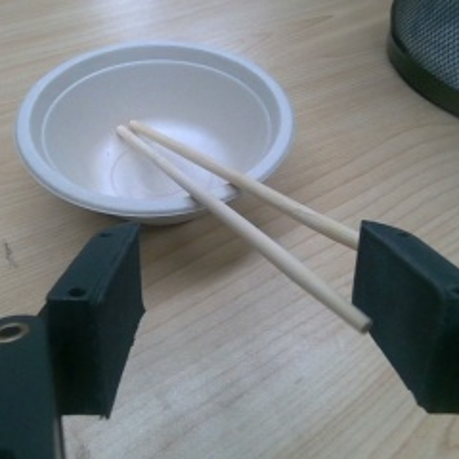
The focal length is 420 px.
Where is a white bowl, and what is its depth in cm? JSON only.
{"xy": [180, 87], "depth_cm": 23.4}
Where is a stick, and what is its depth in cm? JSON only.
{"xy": [249, 184], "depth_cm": 17.0}
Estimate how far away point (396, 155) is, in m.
0.254
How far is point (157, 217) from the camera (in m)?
0.171
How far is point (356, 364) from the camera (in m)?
0.172
